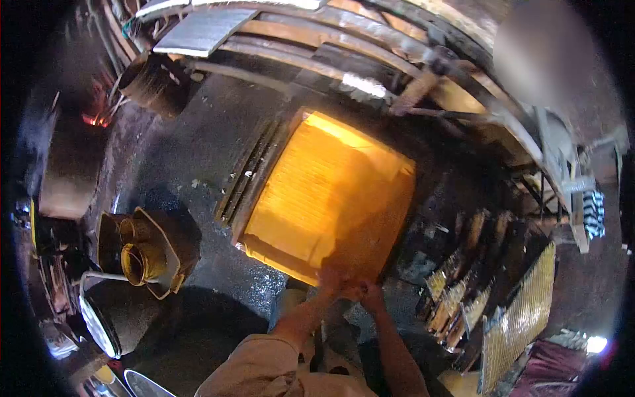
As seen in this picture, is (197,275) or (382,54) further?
(197,275)

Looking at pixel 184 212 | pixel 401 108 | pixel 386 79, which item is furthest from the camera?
pixel 184 212

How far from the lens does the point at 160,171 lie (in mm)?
1185

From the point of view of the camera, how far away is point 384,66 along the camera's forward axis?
1.036 meters

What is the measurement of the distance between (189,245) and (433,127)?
184.5 cm

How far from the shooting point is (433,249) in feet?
4.119

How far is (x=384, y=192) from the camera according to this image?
725mm

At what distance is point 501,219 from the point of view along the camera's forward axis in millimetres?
527

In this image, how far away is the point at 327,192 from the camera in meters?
0.724

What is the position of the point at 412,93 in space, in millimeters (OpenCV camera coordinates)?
(319, -389, 620)

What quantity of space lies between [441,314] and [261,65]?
6.028 feet

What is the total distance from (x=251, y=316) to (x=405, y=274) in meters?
1.099

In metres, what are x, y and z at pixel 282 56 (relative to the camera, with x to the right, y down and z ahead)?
(-0.194, -0.668, 0.760)

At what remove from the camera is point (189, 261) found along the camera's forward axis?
1.152 meters

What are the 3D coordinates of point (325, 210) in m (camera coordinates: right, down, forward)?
(0.001, 0.035, 0.719)

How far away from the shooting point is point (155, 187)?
1.173m

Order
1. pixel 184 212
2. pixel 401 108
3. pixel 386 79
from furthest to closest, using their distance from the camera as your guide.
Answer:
pixel 184 212
pixel 386 79
pixel 401 108

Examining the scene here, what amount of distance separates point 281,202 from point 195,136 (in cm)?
104.8

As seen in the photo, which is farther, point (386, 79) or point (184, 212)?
point (184, 212)

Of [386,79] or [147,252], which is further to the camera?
[386,79]

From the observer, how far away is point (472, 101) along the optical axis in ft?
3.248

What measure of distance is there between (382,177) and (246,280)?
1041mm

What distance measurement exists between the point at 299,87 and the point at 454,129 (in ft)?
3.292
